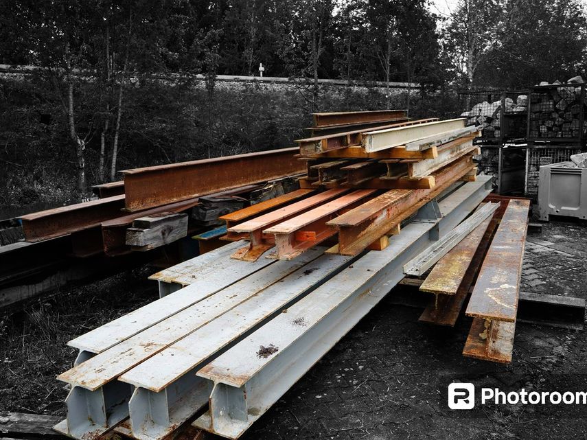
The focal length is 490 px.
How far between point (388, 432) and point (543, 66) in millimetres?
22729

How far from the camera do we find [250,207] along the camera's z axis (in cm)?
412

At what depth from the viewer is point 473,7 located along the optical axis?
67.3 ft

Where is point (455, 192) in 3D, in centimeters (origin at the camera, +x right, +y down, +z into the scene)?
(203, -34, 609)

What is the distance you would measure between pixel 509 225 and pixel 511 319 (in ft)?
8.96

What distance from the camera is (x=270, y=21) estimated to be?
21.9 m

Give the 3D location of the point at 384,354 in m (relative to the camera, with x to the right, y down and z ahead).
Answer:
(0.65, 0.97, 3.51)

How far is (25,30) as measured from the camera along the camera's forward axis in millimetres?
8428

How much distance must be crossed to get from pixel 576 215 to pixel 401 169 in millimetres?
4304

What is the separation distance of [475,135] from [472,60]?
49.8 feet

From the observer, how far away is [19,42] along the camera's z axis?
27.8 feet

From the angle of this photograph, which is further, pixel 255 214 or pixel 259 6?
pixel 259 6

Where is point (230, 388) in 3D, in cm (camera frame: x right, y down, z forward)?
(-30, 81, 234)

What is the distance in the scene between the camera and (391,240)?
4202 mm

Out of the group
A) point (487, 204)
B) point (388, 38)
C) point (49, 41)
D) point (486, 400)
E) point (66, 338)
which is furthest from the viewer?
point (388, 38)

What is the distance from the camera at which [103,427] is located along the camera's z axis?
2371 millimetres

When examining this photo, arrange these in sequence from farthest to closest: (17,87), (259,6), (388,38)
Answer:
(259,6) > (388,38) > (17,87)

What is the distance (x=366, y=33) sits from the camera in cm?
1658

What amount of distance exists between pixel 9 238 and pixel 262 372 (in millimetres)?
3454

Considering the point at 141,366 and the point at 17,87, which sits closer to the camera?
the point at 141,366

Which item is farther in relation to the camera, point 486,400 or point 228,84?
point 228,84

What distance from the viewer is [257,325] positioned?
2945 millimetres

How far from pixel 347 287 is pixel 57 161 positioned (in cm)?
1110
